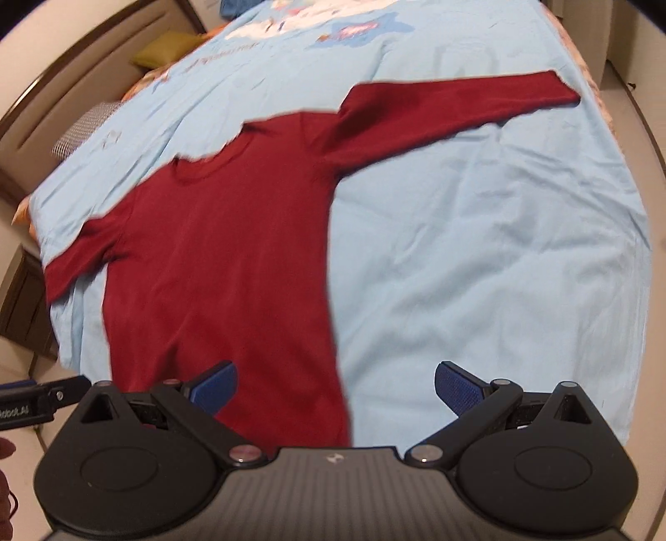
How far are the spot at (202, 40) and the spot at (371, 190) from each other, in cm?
197.2cm
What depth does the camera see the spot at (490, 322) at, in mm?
Roughly 248mm from the viewpoint.
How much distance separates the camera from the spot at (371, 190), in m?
Maybe 0.345m.
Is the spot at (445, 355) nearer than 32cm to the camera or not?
yes
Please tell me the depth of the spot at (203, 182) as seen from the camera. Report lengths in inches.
It's roughly 17.5in from the lens.
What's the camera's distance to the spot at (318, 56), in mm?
Around 564mm.
